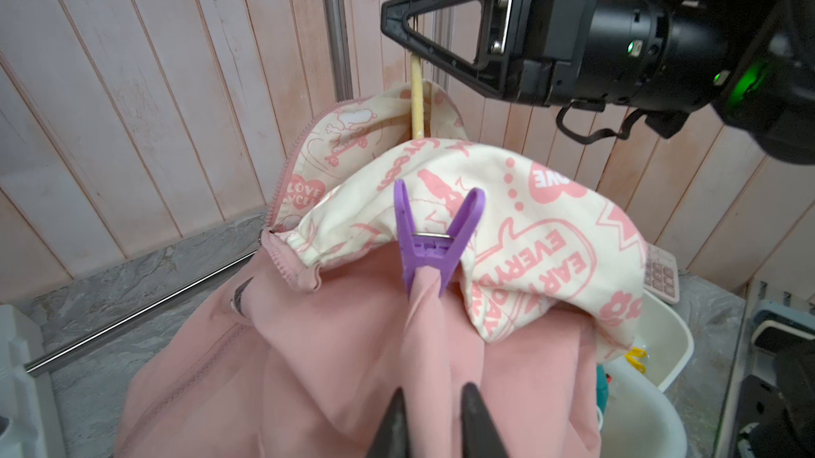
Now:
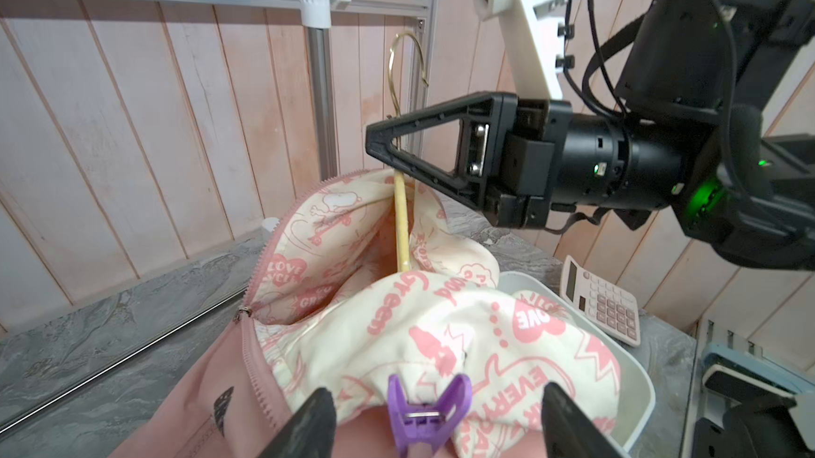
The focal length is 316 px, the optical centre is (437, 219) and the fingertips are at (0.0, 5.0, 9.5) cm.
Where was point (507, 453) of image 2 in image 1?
[521, 333]
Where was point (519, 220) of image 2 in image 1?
[543, 93]
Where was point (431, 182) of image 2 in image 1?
[449, 65]
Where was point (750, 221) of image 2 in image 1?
[805, 94]
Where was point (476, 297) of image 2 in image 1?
[490, 152]
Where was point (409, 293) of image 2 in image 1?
[420, 151]
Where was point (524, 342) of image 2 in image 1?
[542, 203]
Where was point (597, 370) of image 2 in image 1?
[621, 239]
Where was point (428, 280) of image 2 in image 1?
[439, 142]
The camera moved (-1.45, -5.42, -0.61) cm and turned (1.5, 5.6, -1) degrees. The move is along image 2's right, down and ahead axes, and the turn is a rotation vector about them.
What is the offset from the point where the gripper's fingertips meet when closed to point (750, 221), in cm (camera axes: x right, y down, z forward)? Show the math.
Match in image 1: (805, 94)
Lens distortion: small
Corrected for the turn = (805, 94) rotated by (-1.5, -5.6, 1) degrees = (738, 121)
Disparity in y = 121 - 221 = -100 px
Pixels from centre = 121 - 219 = -98 px
Depth = (focal length * move down - pixels from centre * move ahead) / disparity = (316 * (-5.42) - (-98) * (-0.61)) / (-100) = (-1712.72 - 59.78) / (-100) = -1772.5 / (-100) = 17.7 cm
Right of the camera = (x - centre x) * depth / focal length = (750 - 437) * 17.7 / 316 = 17.5 cm
Down from the camera = (y - centre y) * depth / focal length = (221 - 219) * 17.7 / 316 = 0.1 cm
Offset = (right, down, depth) - fingertips = (17.5, 0.1, 17.7) - (0.0, 5.0, 9.5) = (17.5, -4.9, 8.2) cm
Between the fingers? no
